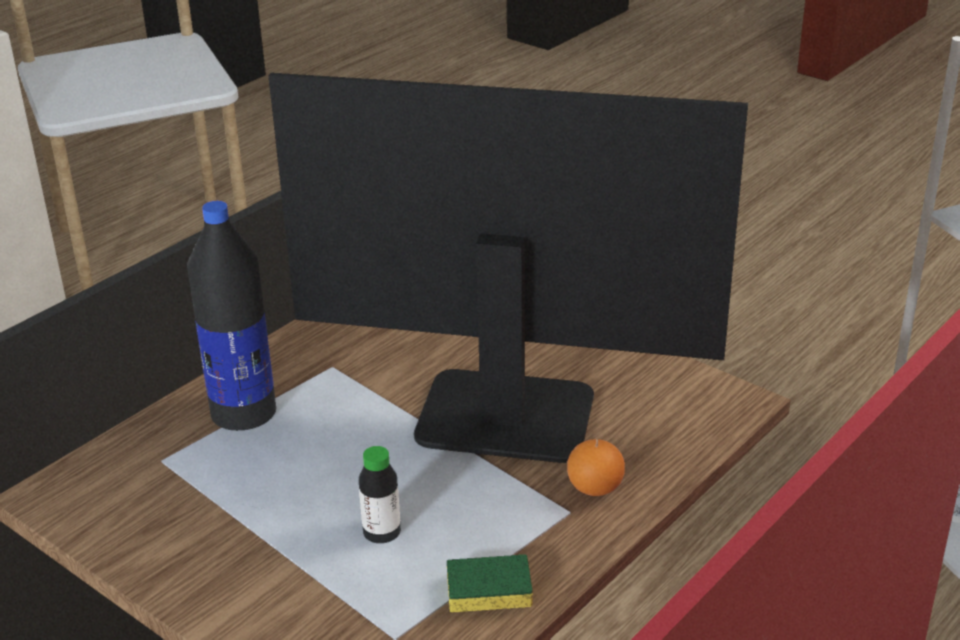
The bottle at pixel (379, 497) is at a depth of 5.3 feet.
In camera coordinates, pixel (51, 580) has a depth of 6.7 feet.
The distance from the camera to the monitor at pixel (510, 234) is 5.5 feet.
